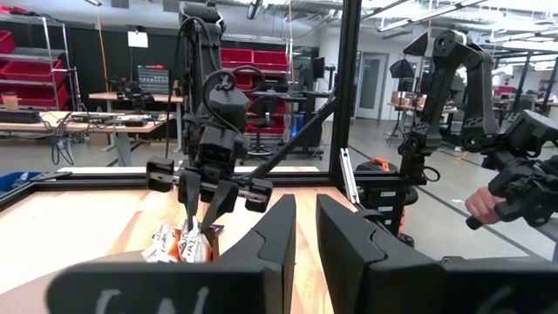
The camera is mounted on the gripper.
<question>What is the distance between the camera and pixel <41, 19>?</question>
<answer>Pixel <41, 19> sits about 3.76 m away.</answer>
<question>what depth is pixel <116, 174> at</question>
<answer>It's about 0.71 m away.</answer>
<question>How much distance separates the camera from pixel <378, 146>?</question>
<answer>About 4.36 m from the camera.</answer>
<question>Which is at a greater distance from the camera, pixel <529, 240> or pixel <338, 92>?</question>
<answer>Probably pixel <529, 240>.</answer>
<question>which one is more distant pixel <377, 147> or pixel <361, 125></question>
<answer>Farther: pixel <361, 125></answer>
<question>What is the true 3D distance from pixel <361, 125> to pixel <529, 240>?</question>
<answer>They're about 3.31 m apart.</answer>
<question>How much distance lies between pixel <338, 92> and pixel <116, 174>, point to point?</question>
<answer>That's roughly 0.60 m.</answer>
